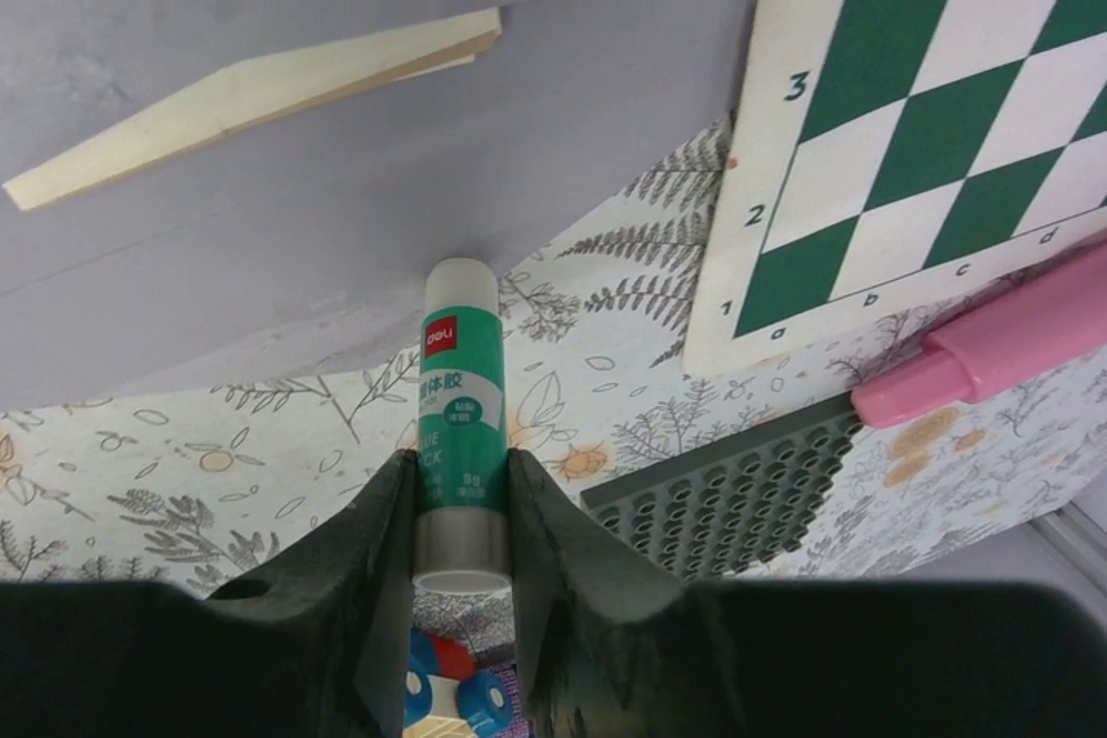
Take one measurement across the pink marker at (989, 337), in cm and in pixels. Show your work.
Real size ≈ 3.1 cm
Opposite edges: (975, 309), (1013, 384)
Apparent size = √((1013 − 975)² + (384 − 309)²) = 84 px
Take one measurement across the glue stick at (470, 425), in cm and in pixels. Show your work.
Real size ≈ 1.8 cm
Opposite edges: (418, 425), (505, 425)
Apparent size = 505 − 418 = 87 px
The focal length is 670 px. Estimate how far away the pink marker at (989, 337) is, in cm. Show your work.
Depth = focal length × real size ÷ apparent size = 670 × 3.1 ÷ 84 = 24.7 cm
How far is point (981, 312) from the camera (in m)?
0.256
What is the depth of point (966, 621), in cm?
3.2
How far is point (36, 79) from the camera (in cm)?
11.0
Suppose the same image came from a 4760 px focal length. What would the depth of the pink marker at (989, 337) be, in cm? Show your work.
Depth = focal length × real size ÷ apparent size = 4760 × 3.1 ÷ 84 = 175.7 cm
